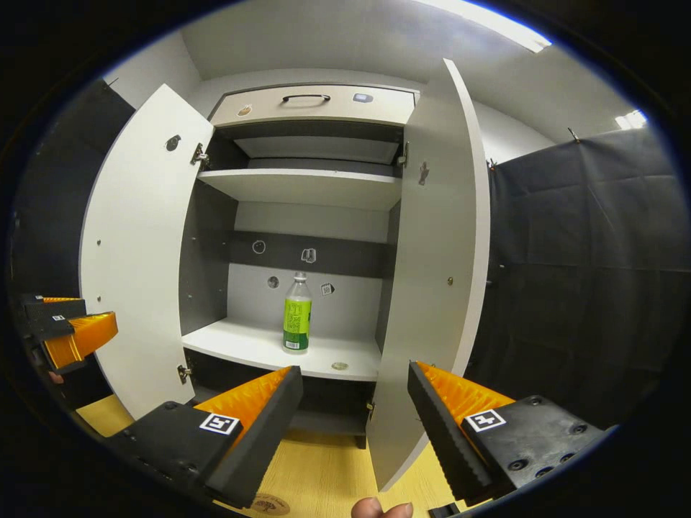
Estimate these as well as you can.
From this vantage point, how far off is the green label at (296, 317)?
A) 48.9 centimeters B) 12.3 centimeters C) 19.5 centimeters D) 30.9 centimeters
A
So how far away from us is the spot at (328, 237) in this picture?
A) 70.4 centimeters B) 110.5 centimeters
A
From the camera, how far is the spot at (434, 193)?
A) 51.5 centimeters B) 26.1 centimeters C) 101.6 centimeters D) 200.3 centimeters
B
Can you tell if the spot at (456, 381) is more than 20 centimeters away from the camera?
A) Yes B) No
B
